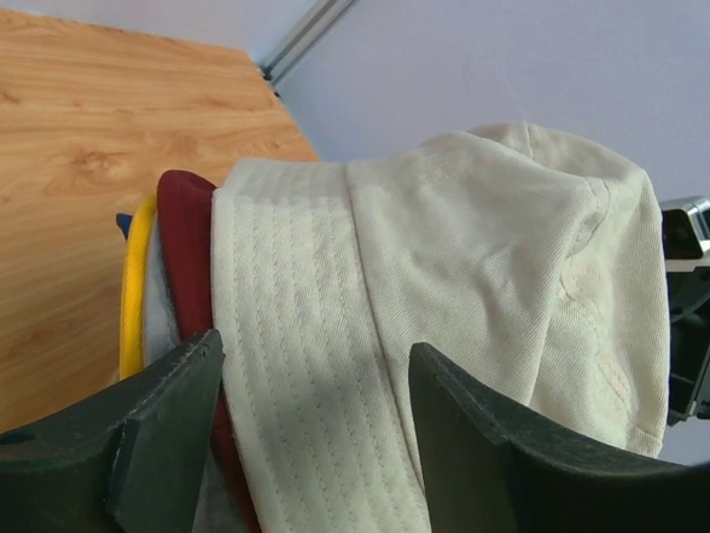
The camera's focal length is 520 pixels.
Suppose the beige brim located at (313,349) was accidentally set down in the dark red brim located at (184,229)'s spot. To return it, should it go right or left in this view?
Answer: Right.
If the beige brim located at (313,349) were nudged slightly leftward in the image, would it get farther sideways from the dark red brim located at (184,229)?
Answer: No.
To bring the yellow brim located at (137,277) to the middle of the view, should the viewport pan left or right?
Answer: Left.
